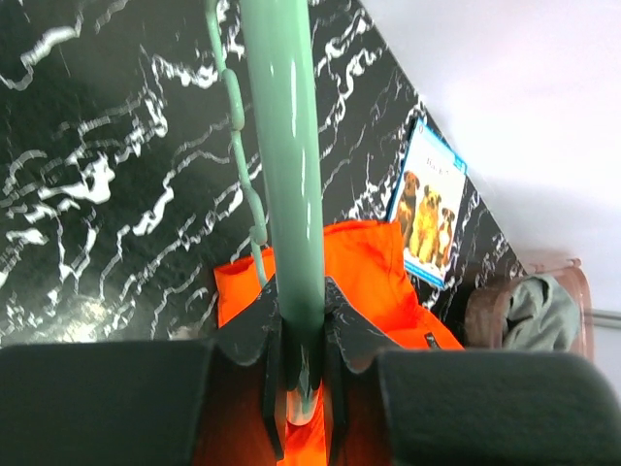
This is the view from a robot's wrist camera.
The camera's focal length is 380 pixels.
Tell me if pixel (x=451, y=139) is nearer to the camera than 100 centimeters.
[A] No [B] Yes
[B] Yes
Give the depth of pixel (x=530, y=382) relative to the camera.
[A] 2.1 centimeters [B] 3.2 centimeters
[B] 3.2 centimeters
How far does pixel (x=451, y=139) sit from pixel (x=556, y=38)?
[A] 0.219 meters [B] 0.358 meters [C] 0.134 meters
[A] 0.219 meters
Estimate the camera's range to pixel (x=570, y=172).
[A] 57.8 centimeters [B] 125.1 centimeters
[A] 57.8 centimeters
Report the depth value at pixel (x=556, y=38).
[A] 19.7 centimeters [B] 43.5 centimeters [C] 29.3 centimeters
[B] 43.5 centimeters
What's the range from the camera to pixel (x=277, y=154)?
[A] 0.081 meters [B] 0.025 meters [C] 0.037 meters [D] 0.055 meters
[A] 0.081 meters
